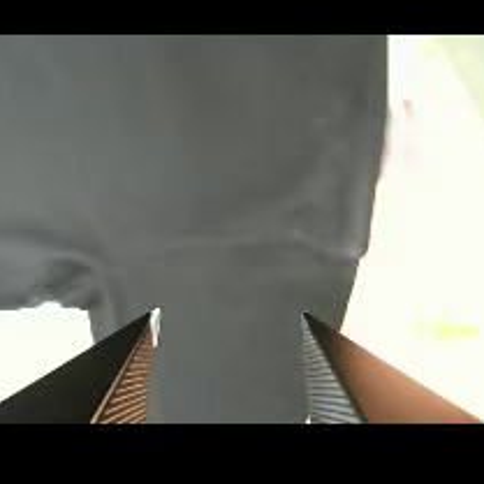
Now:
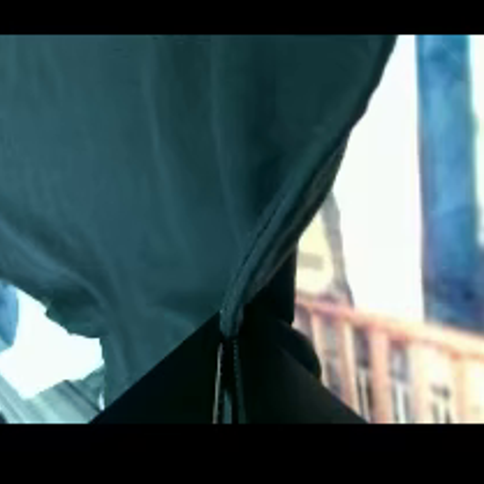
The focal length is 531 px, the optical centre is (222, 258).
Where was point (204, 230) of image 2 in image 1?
[190, 159]
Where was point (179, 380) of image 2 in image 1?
on the gripper
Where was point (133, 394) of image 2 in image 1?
on the gripper
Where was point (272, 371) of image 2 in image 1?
on the gripper
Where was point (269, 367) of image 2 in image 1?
on the gripper
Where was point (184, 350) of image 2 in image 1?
on the gripper
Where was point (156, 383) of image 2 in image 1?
on the gripper
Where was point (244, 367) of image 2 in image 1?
on the gripper
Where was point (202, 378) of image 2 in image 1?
on the gripper
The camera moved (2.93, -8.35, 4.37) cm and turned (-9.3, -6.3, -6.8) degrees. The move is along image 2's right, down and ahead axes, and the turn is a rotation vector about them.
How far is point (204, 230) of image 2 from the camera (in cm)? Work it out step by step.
Same point in image 1: (190, 159)
Lens distortion: small
Without the rotation = (190, 159) rotated by (9.3, 6.3, 6.8) degrees = (266, 66)
Disparity in y = 66 - 230 = -164 px
Pixels from centre = 66 - 258 = -192 px
Depth = (focal length · move down - pixels from centre · move ahead) / disparity = (531 · (-8.35) - (-192) · 4.37) / (-164) = (-4433.85 - (-839.04)) / (-164) = -3594.81 / (-164) = 21.9 cm
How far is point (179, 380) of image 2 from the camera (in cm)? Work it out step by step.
Same point in image 1: it moves with the camera, so can't triangulate
Depth by eye ≈ 11.5 cm
